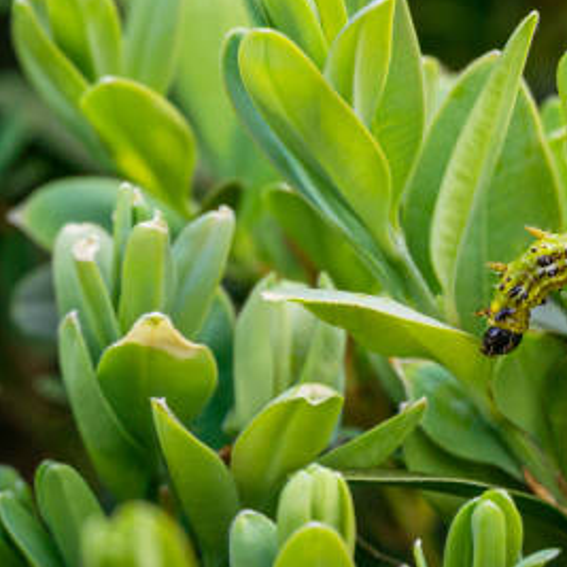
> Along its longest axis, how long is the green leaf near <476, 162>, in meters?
0.022 m
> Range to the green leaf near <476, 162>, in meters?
0.149 m
